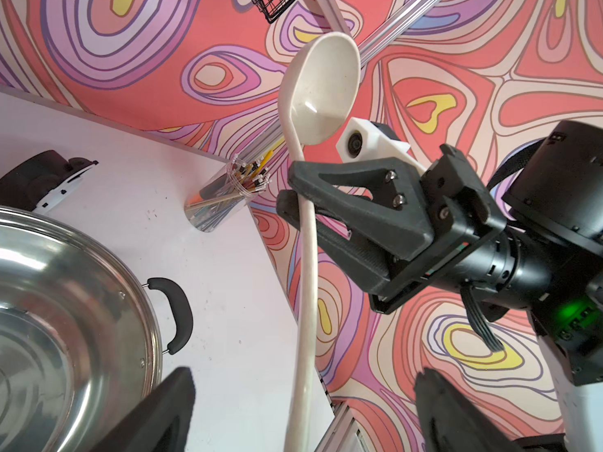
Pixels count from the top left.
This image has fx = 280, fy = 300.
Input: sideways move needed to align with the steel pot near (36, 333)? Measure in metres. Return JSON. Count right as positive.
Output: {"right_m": -0.308}
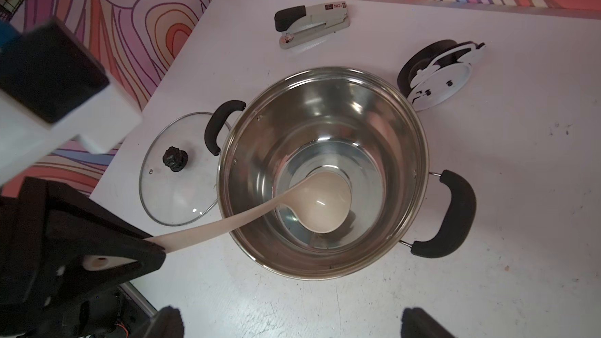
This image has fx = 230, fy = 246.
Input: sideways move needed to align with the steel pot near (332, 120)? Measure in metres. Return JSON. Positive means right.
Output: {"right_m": 0.058}
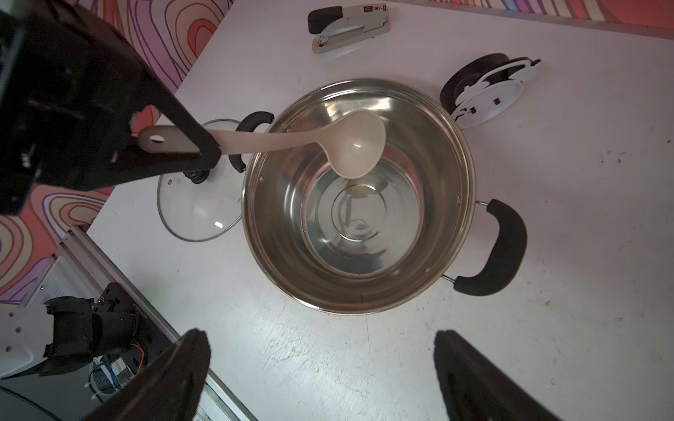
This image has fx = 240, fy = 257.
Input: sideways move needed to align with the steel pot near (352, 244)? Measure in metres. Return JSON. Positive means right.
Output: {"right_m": 0.039}
